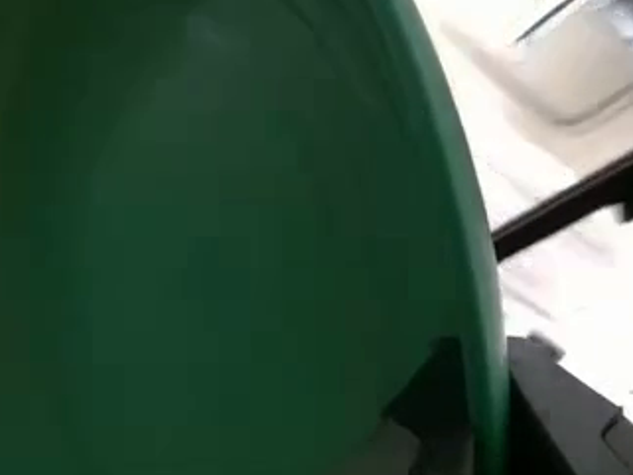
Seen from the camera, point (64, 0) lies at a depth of 16.6 centimetres.
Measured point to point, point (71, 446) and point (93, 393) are 1.6 centimetres apart.
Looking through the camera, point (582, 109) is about 157.9 centimetres away.
